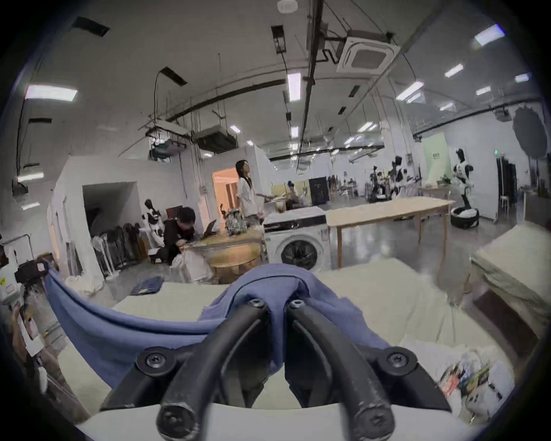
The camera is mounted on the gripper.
lens-to-pixel x=137, y=225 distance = 3.5 m
pixel x=228, y=181 depth estimate = 6.7 m
pixel x=254, y=166 z-depth = 6.3 m
pixel x=228, y=181 distance from pixel x=312, y=162 = 4.4 m
depth reading for pixel x=312, y=162 = 8.1 m
